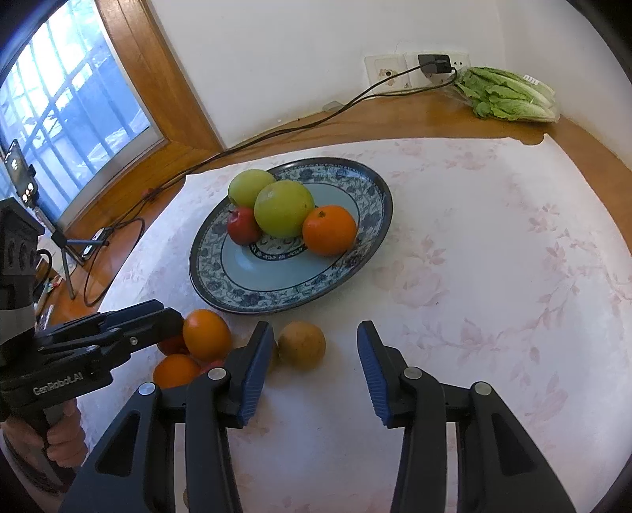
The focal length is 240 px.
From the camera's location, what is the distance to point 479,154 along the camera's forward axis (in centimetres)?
20.2

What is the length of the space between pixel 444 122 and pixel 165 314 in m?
0.401

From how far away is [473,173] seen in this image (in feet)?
0.612

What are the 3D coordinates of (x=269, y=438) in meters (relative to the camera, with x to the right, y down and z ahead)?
(-0.026, 0.096, 0.109)

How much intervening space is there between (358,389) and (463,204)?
16.0 cm

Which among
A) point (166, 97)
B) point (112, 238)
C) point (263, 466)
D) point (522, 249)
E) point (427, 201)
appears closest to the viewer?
point (263, 466)

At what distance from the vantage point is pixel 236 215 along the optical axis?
0.187 meters

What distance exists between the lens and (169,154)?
0.403 m

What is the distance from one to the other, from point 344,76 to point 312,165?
1.014 feet

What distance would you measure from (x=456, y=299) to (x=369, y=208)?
0.094 metres

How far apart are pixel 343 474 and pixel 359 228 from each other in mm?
159

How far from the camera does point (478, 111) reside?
26.5 centimetres

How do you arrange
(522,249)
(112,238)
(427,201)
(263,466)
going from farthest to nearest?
(112,238)
(427,201)
(522,249)
(263,466)

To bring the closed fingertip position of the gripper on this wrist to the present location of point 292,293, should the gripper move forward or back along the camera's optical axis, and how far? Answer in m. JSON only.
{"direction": "forward", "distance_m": 0.026}

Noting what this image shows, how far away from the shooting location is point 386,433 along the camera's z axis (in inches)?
3.81

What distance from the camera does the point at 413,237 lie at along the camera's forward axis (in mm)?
165

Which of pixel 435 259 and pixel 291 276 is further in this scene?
pixel 291 276

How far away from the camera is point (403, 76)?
369mm

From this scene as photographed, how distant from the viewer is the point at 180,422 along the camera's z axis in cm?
6.2

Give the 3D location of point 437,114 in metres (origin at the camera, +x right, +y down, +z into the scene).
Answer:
(0.192, -0.241, 0.299)

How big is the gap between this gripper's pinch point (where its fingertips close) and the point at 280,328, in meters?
0.034

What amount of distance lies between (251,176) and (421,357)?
0.622ft

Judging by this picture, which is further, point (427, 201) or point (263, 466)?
point (427, 201)

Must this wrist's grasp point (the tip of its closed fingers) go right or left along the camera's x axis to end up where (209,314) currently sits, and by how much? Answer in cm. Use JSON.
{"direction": "left", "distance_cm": 6.9}

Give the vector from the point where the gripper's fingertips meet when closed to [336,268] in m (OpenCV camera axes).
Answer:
(0.012, -0.034, 0.028)

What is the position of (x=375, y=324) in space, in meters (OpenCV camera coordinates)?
(0.034, 0.034, 0.136)

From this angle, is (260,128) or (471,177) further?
(260,128)
